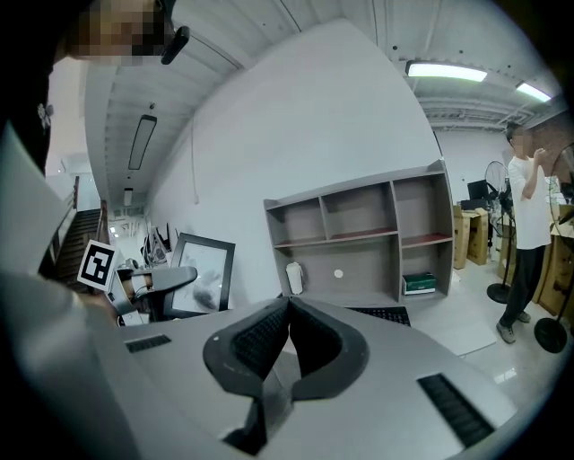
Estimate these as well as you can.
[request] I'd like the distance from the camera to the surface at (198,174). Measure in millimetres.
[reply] Depth: 1234mm.
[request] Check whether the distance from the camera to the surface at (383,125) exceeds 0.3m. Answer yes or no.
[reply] Yes
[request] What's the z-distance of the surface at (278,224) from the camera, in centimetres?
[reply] The depth is 82.7cm.
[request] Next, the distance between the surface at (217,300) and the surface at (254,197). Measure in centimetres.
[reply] Looks like 81.1cm.
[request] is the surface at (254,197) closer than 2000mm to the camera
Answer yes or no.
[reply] Yes
